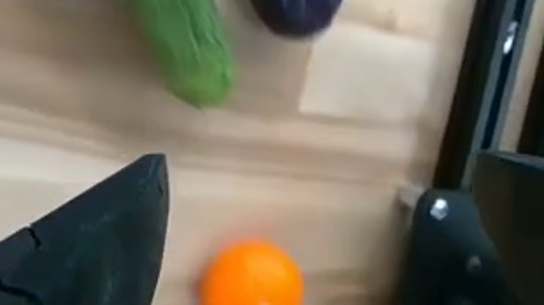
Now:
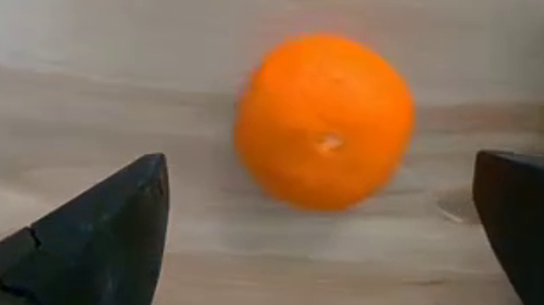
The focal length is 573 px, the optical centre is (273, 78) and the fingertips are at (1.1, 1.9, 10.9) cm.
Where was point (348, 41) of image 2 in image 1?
[266, 242]
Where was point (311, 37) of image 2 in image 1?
[247, 242]
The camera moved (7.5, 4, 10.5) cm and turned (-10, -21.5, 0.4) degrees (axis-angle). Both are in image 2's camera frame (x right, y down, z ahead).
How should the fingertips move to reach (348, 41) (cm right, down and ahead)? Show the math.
Match in image 1: (266, 242)
Lens distortion: small
Corrected for the turn = (266, 242) rotated by (10, 21.5, -0.4) degrees = (488, 144)
Shift in x = 488 - 348 = 140 px
Pixels from centre = 488 - 273 = 215 px
Depth = (focal length · move right - pixels from centre · move ahead) / shift = (573 · 7.5 - 215 · 10.5) / 140 = (4297.5 - 2257.5) / 140 = 2040 / 140 = 14.6 cm
Right of the camera = (x - centre x) · depth / focal length = (348 - 273) · 14.6 / 573 = 1.9 cm
Down from the camera = (y - centre y) · depth / focal length = (41 - 78) · 14.6 / 573 = -0.9 cm
Offset = (right, down, depth) - fingertips = (1.9, -0.9, 14.6) - (1.1, 1.9, 10.9) = (0.8, -2.8, 3.7) cm
Is that point where the fingertips would close? no
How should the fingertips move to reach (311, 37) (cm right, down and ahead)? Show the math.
Match in image 1: (247, 242)
Lens distortion: small
Corrected for the turn = (247, 242) rotated by (10, 21.5, -0.4) degrees = (468, 142)
Shift in x = 468 - 311 = 157 px
Pixels from centre = 468 - 273 = 195 px
Depth = (focal length · move right - pixels from centre · move ahead) / shift = (573 · 7.5 - 195 · 10.5) / 157 = (4297.5 - 2047.5) / 157 = 2250 / 157 = 14.3 cm
Right of the camera = (x - centre x) · depth / focal length = (311 - 273) · 14.3 / 573 = 0.9 cm
Down from the camera = (y - centre y) · depth / focal length = (37 - 78) · 14.3 / 573 = -1.0 cm
Offset = (right, down, depth) - fingertips = (0.9, -1.0, 14.3) - (1.1, 1.9, 10.9) = (-0.2, -2.9, 3.4) cm
Is that point where the fingertips would close? no
